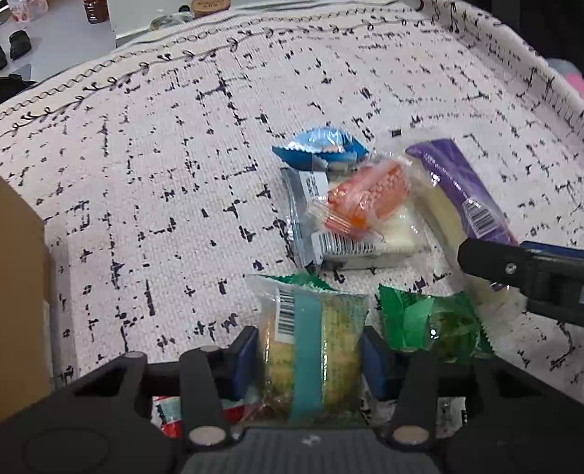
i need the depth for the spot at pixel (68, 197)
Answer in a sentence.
The distance from the camera to the spot at pixel (68, 197) is 21.0 cm.

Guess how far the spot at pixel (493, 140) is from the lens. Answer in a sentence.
The distance from the camera to the spot at pixel (493, 140) is 23.9 cm.

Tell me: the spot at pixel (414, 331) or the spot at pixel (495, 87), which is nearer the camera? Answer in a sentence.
Of the spot at pixel (414, 331) and the spot at pixel (495, 87), nearest the camera position is the spot at pixel (414, 331).

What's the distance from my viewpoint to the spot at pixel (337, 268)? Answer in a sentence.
Judging by eye, the spot at pixel (337, 268) is 18.4 cm from the camera.

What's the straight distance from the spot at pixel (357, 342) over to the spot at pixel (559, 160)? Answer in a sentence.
A string stretched from the spot at pixel (357, 342) to the spot at pixel (559, 160) would measure 25.8 cm.

